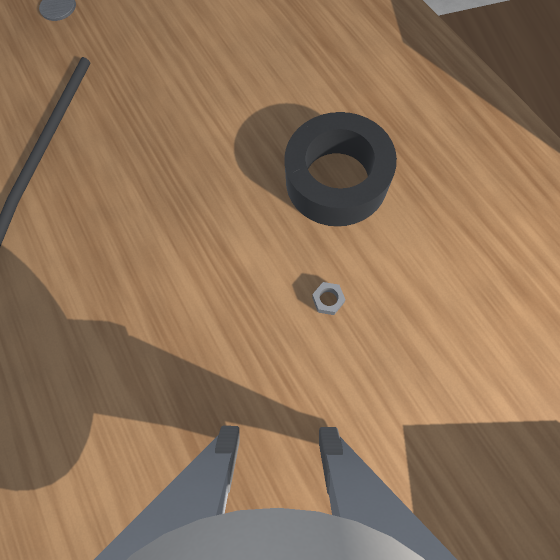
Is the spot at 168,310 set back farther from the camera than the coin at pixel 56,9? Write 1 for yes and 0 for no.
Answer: 0
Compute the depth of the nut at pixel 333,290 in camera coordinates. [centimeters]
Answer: approximately 17.5 cm
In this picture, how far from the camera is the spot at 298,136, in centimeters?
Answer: approximately 18.4 cm
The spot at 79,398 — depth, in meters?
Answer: approximately 0.172 m
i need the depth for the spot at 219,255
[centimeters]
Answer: approximately 18.9 cm
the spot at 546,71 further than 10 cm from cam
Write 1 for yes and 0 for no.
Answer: 1
